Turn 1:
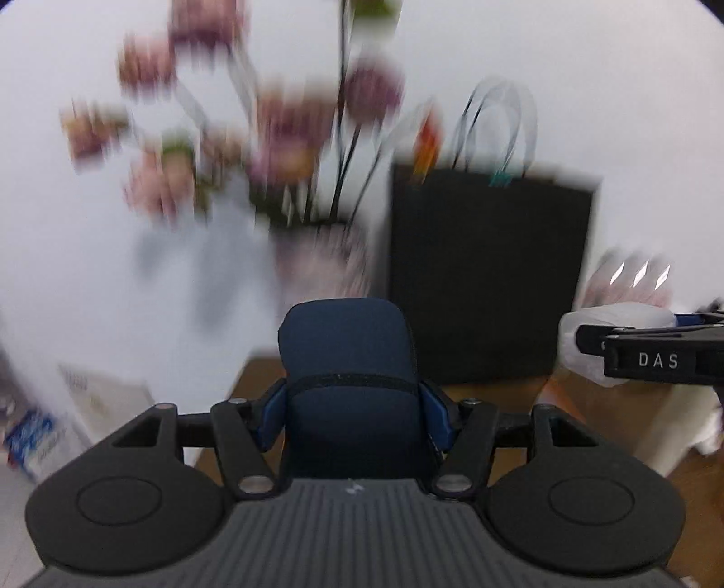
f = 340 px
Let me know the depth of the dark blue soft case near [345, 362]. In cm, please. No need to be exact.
13
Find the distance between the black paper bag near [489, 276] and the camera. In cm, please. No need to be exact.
39
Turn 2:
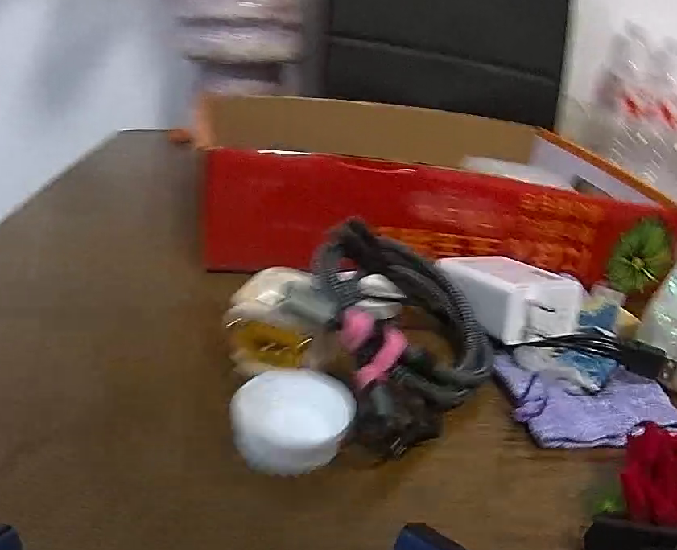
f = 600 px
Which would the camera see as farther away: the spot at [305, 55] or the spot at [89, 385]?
spot at [305, 55]
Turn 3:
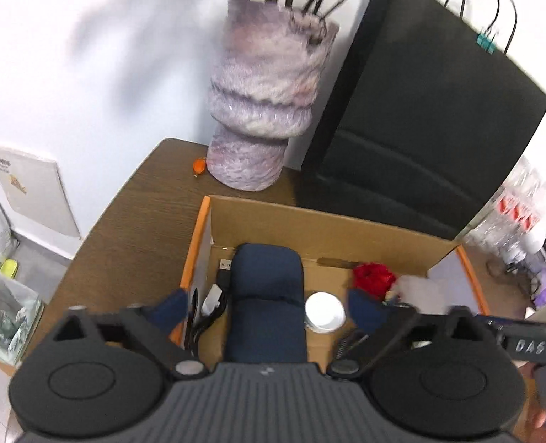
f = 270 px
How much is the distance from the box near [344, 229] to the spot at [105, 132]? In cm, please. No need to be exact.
49
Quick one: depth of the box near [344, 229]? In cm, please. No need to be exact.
27
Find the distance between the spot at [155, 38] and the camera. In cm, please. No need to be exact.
31
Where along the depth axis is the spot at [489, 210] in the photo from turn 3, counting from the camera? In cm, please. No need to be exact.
39
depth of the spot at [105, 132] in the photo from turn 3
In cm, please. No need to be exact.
44
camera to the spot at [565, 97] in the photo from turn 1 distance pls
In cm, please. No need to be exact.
36
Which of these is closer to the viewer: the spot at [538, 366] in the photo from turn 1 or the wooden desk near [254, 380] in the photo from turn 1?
spot at [538, 366] in the photo from turn 1
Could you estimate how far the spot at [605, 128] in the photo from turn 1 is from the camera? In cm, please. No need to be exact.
37
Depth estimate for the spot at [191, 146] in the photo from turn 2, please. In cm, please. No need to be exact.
62
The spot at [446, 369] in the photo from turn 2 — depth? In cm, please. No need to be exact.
25
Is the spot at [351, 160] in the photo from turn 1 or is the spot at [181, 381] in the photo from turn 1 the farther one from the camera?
spot at [181, 381] in the photo from turn 1
